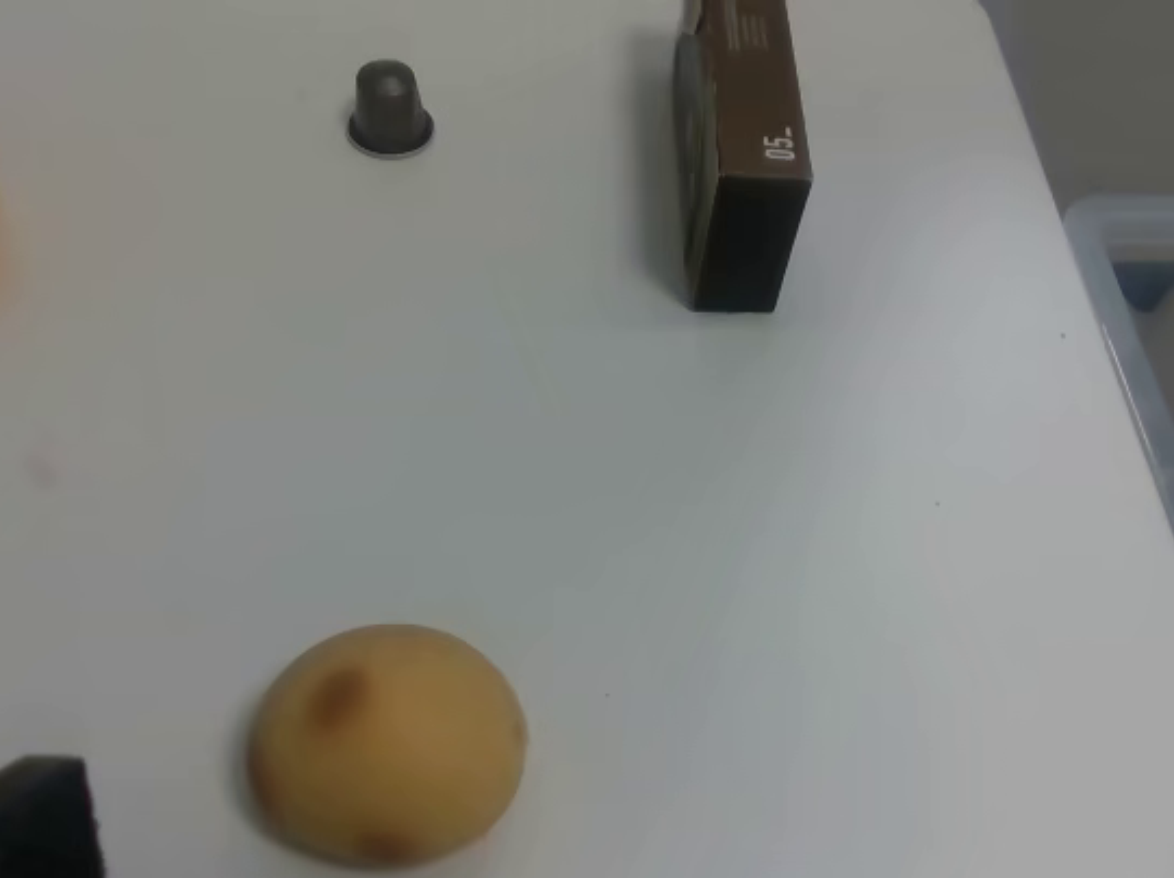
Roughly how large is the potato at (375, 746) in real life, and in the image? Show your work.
Real span ~ 7.6 cm
Opposite edges: (248, 746), (526, 746)
Span in pixels = 526 - 248 = 278 px
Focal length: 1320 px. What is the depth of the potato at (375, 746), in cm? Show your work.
Distance from the camera = focal length * real span / span in pixels = 1320 * 7.6 / 278 = 36.1 cm
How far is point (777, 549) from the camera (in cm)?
44.9
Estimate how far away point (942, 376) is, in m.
0.504
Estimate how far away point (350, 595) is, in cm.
42.2
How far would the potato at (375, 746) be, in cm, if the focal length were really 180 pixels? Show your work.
Distance from the camera = focal length * real span / span in pixels = 180 * 7.6 / 278 = 4.9 cm
